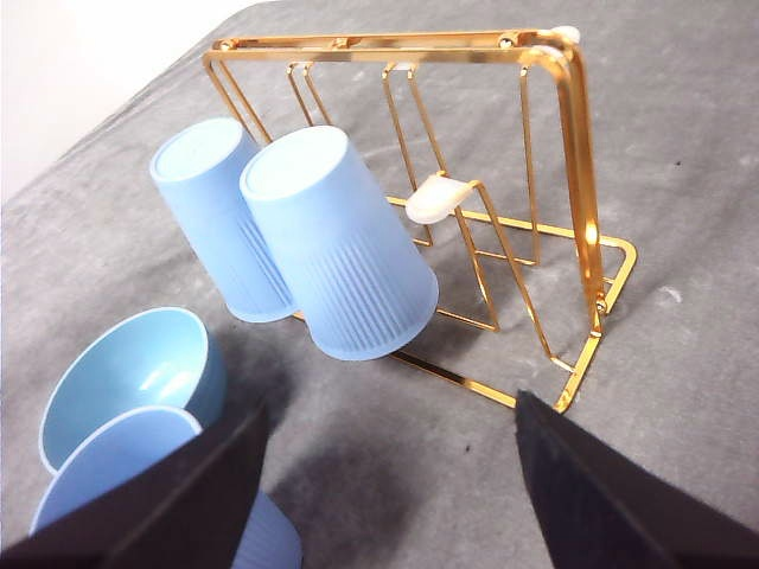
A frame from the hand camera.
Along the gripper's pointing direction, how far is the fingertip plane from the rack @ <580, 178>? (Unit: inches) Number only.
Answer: 4.8
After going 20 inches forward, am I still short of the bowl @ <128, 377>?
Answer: No.
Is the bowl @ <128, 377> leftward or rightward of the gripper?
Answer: left
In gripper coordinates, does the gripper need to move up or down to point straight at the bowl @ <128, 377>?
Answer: down
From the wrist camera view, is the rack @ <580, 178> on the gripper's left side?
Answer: No.
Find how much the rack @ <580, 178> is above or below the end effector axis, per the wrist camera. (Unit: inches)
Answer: up 1.2
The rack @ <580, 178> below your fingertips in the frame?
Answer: No.
